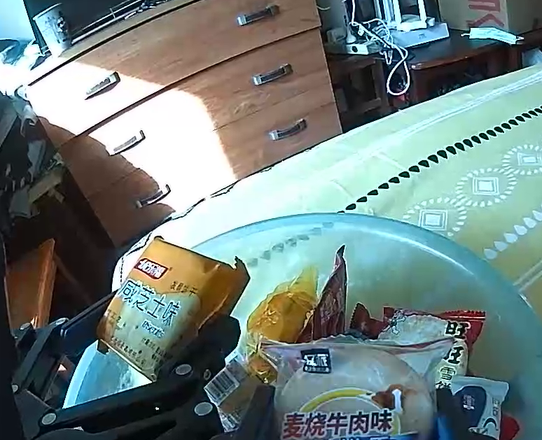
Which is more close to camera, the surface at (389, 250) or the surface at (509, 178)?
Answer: the surface at (389, 250)
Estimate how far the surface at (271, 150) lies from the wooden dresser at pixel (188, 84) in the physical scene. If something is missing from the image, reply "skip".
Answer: approx. 32.9 centimetres
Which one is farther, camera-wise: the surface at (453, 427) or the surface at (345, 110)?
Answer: the surface at (345, 110)
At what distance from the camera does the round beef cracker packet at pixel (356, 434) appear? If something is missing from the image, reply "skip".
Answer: approx. 9.4 centimetres
